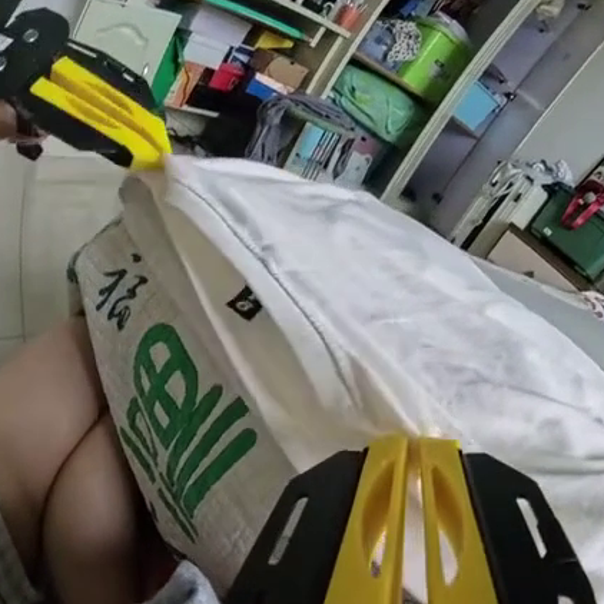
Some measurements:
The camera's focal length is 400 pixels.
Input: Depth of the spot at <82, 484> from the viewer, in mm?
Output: approx. 440 mm
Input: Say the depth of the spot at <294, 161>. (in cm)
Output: approx. 265.4 cm
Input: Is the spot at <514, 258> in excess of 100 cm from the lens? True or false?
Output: true
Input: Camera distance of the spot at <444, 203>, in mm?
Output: approx. 3395 mm
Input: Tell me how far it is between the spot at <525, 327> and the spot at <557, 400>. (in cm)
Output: approx. 11.4 cm
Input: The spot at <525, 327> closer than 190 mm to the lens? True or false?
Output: false
